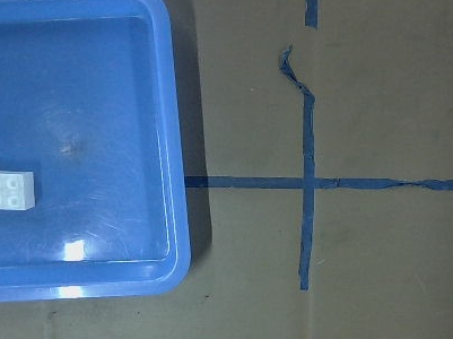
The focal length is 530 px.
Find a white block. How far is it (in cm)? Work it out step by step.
Location: (9, 187)
Edge pixels: (10, 172), (10, 209)
Apparent span = 209 - 172 = 37 px
Real span: about 3.3 cm
Distance = focal length * real span / apparent span = 530 * 3.3 / 37 = 47.3 cm
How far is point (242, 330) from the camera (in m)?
0.503
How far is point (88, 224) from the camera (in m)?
0.484
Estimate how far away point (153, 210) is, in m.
0.480
